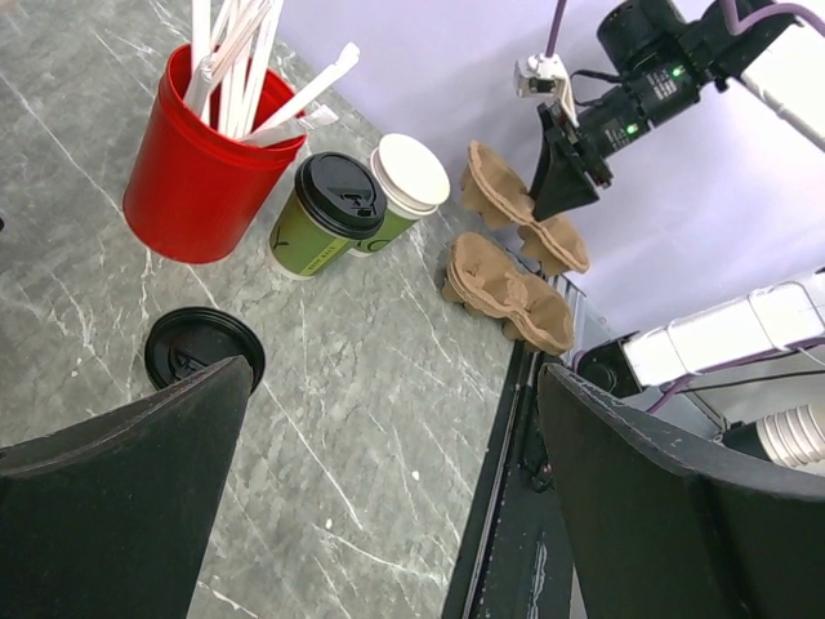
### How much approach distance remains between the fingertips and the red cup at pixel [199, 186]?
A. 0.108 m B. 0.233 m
B

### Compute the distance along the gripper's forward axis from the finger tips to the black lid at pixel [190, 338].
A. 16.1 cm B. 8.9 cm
A

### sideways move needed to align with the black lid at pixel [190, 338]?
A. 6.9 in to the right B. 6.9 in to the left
B

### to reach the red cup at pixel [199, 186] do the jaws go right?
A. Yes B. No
B

